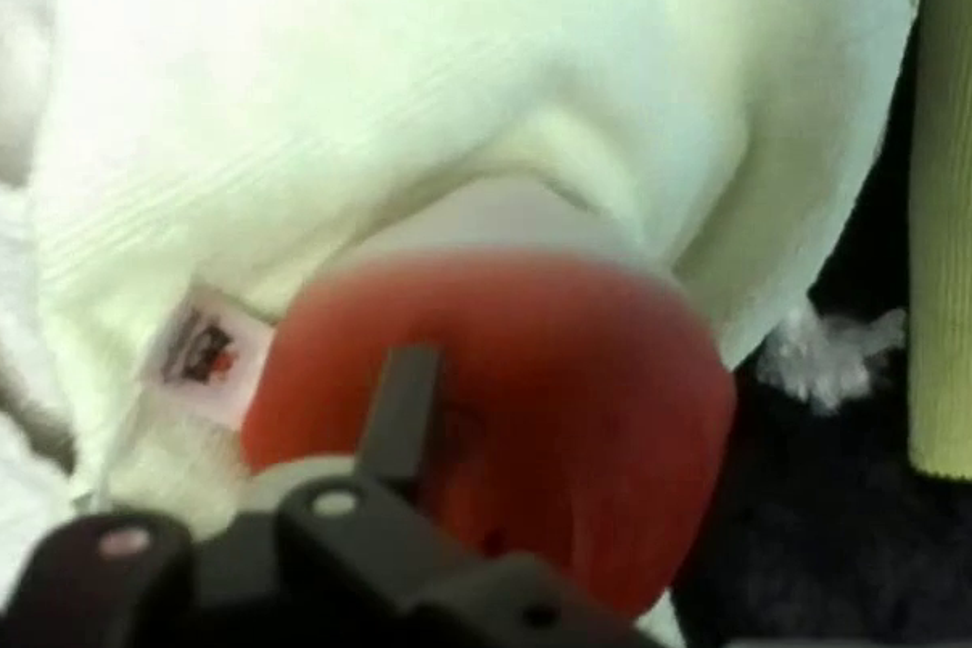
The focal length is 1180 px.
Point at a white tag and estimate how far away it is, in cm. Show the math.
Location: (203, 369)
Edges: (186, 413), (230, 302)
Size in the image = √((230 - 186)² + (413 - 302)²) = 119 px
True size ≈ 2.0 cm
Depth = focal length × true size / size in the image = 1180 × 2.0 / 119 = 19.8 cm
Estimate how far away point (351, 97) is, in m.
0.188
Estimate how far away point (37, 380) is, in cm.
21.7
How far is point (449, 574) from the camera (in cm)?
9.8
